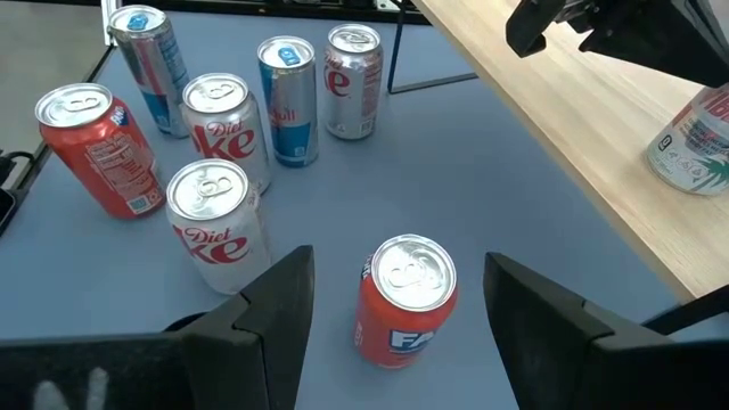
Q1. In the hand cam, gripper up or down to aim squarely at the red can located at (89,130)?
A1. up

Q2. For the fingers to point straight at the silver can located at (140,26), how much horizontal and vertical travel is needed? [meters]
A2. left 0.234 and up 0.096

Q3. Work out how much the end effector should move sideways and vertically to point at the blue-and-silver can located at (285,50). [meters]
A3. left 0.092 and up 0.072

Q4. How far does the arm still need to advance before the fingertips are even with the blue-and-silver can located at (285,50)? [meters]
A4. 0.282

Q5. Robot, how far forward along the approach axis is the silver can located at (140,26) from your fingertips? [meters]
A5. 0.297

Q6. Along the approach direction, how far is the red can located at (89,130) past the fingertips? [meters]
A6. 0.197

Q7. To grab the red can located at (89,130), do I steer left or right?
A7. left

